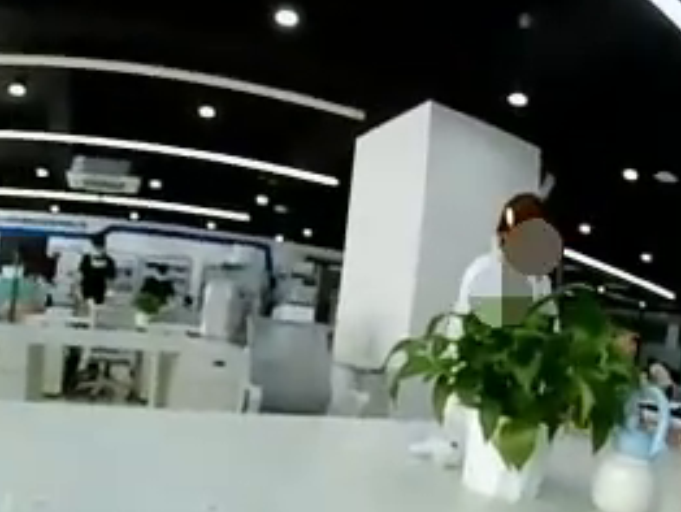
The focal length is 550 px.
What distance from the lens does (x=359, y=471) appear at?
0.82 metres

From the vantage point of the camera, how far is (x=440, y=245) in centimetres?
323.6

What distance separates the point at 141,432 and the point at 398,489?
1.471ft

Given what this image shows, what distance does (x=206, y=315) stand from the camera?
3.41 metres

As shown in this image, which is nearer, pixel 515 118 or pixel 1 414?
pixel 1 414

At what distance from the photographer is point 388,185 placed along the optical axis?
3.58m

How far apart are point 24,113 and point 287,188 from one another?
253.5 centimetres

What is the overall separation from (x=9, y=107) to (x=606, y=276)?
5687 mm

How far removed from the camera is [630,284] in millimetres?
5079

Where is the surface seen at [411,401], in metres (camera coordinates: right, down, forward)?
(0.336, 0.654, 2.439)

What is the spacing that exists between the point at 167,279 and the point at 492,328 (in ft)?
14.85

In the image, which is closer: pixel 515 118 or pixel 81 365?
pixel 515 118

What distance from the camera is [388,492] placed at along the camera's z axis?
0.73 m

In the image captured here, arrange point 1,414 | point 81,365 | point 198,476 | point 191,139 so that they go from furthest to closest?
point 191,139
point 81,365
point 1,414
point 198,476

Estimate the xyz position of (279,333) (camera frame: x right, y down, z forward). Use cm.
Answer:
(-30.3, 38.9, 270.3)

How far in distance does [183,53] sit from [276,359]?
2.11 metres

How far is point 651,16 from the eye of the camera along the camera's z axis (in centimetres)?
223.3

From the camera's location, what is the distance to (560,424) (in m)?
0.72

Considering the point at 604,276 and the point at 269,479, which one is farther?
the point at 604,276

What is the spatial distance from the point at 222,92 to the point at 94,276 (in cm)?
206.8

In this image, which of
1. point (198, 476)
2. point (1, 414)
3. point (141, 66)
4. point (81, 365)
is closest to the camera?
point (198, 476)

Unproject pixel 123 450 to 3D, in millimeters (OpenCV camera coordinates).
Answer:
(-324, 284, 735)

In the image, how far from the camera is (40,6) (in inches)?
104.14
